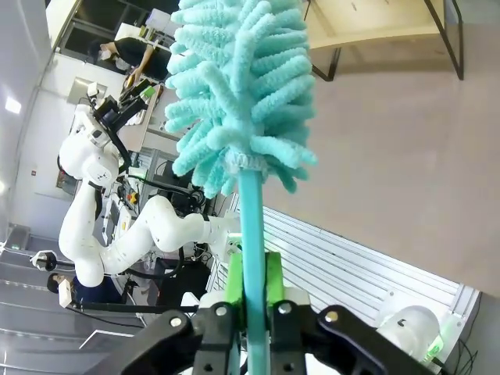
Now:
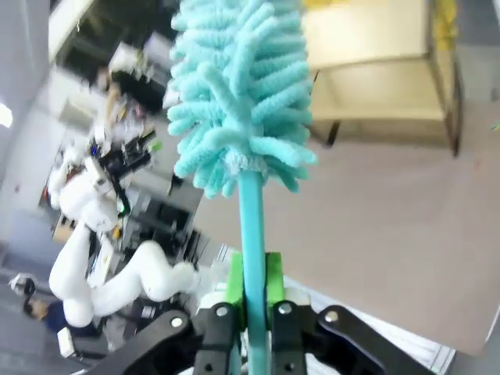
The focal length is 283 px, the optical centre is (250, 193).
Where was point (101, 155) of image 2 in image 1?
[95, 107]
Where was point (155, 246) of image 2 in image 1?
[162, 198]
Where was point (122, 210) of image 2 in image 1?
[123, 163]
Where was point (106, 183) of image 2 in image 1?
[102, 135]
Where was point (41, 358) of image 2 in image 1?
[70, 335]
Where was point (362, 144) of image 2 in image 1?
[364, 73]
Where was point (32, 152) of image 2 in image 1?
[45, 135]
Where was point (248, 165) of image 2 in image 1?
moved
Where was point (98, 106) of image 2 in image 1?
[106, 81]
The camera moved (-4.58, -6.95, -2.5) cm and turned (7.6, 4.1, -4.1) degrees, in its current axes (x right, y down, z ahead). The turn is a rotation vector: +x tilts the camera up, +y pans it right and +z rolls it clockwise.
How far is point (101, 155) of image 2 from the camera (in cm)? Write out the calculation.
In image 1: (95, 107)
Lens distortion: too large to triangulate
Depth: about 67.9 cm
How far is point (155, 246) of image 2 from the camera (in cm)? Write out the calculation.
In image 1: (162, 198)
Lens distortion: too large to triangulate
Depth: about 102.5 cm
